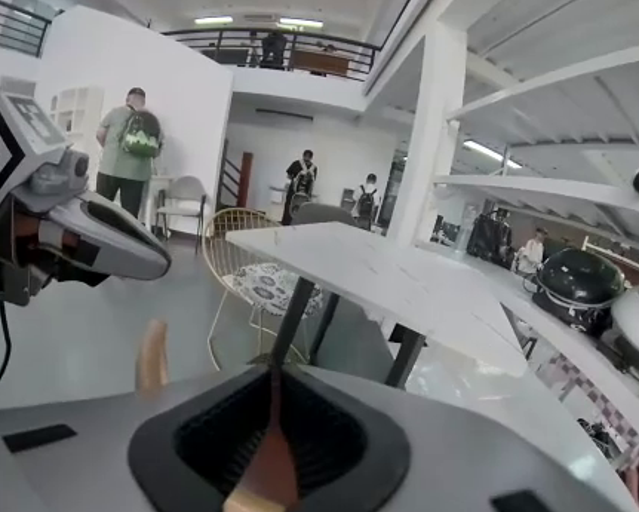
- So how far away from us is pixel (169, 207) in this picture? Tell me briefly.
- Pixel (169, 207) is at a depth of 2.11 meters.
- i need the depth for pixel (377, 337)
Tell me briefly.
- The camera sees pixel (377, 337) at a depth of 1.60 meters.
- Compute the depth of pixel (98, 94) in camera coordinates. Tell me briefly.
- Pixel (98, 94) sits 1.55 meters from the camera.
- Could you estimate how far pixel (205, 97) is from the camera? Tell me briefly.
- The depth of pixel (205, 97) is 1.92 meters.
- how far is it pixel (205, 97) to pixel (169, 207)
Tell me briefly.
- The 3D distance between pixel (205, 97) and pixel (169, 207) comes to 1.31 meters.
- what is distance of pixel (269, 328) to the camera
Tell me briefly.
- Pixel (269, 328) is at a depth of 1.37 meters.
